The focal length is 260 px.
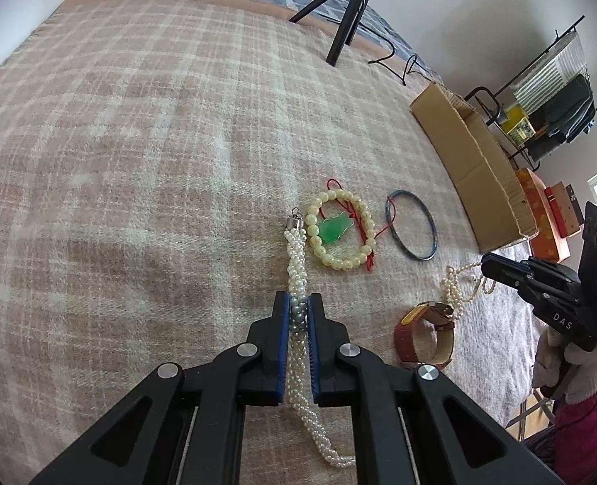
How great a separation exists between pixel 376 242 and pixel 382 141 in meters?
0.132

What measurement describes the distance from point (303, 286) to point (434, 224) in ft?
0.583

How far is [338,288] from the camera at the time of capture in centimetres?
16.6

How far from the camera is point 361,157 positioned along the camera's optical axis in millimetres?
224

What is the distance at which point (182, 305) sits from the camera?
122 millimetres

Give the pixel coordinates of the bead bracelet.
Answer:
(340,231)

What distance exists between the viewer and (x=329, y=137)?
0.218 meters

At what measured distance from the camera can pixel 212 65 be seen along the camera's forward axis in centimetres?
19.4

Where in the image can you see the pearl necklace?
[298, 259]

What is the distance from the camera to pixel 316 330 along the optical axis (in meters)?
0.094

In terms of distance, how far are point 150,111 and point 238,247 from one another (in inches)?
4.94

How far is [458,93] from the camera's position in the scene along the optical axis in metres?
1.662

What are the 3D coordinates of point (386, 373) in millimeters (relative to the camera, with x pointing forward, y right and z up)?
(68, 27, -40)

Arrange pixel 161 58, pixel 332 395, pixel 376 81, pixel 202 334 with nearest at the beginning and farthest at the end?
pixel 332 395 → pixel 202 334 → pixel 161 58 → pixel 376 81

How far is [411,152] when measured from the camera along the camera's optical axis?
0.274 meters

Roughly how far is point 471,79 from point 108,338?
2554 millimetres

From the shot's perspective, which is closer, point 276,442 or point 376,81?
point 276,442

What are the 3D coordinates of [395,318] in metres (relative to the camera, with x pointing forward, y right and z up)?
(0.175, 0.072, -0.057)

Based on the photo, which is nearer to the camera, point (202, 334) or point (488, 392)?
point (202, 334)
